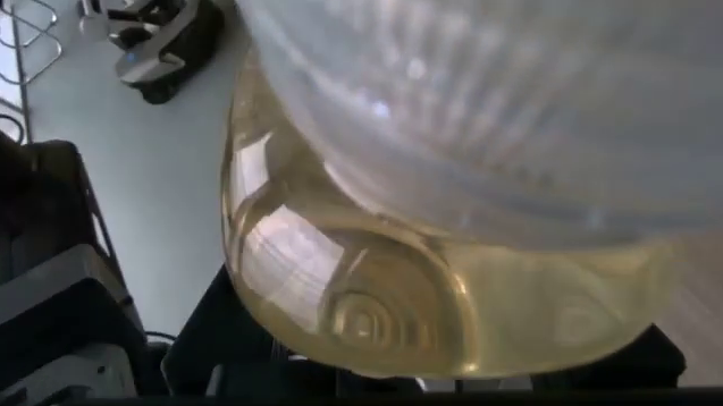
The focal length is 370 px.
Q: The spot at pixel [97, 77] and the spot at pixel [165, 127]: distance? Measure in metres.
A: 0.74
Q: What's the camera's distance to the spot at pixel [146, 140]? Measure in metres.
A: 1.74
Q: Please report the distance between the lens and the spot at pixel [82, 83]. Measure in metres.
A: 2.08
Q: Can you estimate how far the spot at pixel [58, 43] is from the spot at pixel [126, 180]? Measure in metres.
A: 1.40
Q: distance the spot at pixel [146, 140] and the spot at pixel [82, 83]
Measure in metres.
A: 0.77
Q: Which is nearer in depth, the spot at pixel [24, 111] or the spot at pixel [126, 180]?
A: spot at pixel [126, 180]
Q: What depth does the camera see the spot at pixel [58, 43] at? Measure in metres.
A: 2.32
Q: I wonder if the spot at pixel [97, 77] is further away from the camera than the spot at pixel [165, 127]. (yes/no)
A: yes
